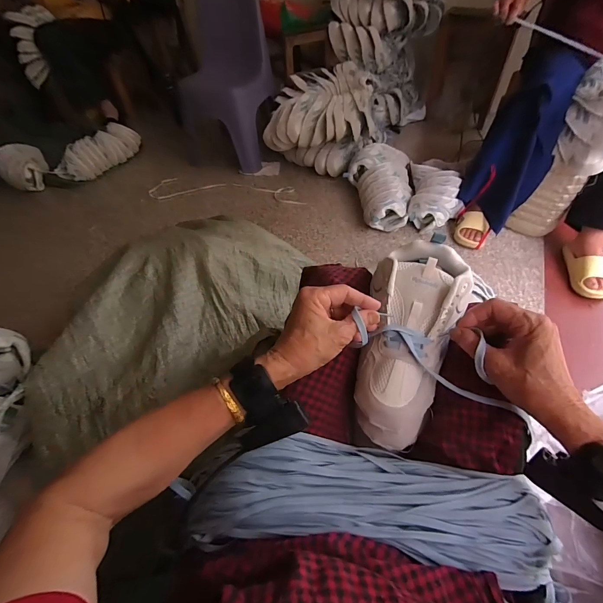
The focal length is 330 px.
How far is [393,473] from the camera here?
0.330 metres

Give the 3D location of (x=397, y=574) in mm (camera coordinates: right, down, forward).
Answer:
(77, 218, 252)

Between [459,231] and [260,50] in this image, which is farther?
[260,50]

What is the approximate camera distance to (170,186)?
150.9 centimetres

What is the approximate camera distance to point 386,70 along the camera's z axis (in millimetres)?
1499

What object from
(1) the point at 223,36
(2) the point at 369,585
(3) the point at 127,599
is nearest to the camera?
(2) the point at 369,585

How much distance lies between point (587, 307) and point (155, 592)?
126.4cm

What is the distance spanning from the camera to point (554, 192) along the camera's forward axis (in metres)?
0.994

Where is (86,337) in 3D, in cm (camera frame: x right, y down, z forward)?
(-39.7, 6.8, 62.6)

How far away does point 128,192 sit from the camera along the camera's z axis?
1.513m

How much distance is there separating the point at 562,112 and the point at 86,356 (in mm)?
1297

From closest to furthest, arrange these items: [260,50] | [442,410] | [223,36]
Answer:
[442,410] < [223,36] < [260,50]

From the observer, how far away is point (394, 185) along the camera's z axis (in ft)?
3.757

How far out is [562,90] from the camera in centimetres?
85.2

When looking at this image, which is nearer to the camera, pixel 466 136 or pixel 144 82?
pixel 466 136

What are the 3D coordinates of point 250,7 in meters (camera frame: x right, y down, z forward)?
(-0.185, -1.092, 1.260)

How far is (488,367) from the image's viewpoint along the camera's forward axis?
314 mm

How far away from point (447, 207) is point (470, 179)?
12.2cm

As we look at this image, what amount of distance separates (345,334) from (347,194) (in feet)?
3.764

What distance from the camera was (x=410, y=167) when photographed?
51.95 inches

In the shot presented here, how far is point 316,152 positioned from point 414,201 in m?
0.521

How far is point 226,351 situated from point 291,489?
372 mm

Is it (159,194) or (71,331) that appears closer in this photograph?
(71,331)
